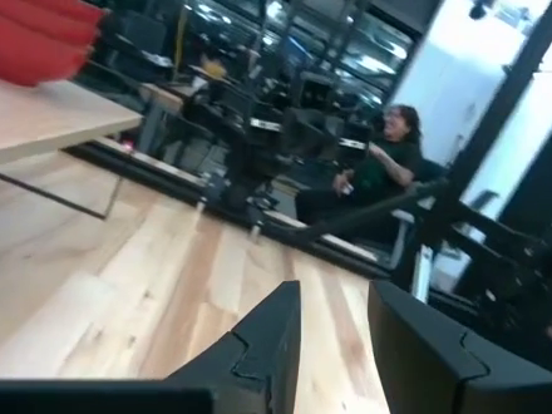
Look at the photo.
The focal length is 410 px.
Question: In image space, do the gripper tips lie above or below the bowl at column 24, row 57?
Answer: Below.

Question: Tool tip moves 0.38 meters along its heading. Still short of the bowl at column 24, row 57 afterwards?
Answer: No.

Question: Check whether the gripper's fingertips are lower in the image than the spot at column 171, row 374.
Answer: No.

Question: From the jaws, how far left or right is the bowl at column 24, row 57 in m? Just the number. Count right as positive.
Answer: -0.243

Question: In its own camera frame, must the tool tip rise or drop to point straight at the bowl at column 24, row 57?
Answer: up

